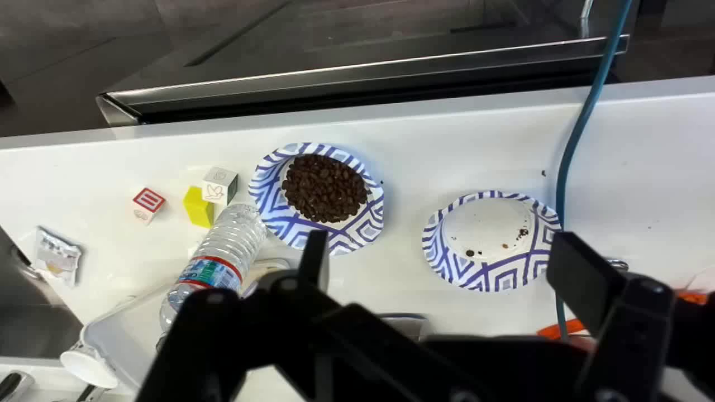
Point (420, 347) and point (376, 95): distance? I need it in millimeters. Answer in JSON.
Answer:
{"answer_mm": 337}
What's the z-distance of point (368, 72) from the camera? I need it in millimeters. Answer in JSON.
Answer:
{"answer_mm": 377}
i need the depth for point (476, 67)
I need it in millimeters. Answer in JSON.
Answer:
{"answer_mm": 356}
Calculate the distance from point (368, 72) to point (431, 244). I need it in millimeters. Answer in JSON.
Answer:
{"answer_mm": 173}
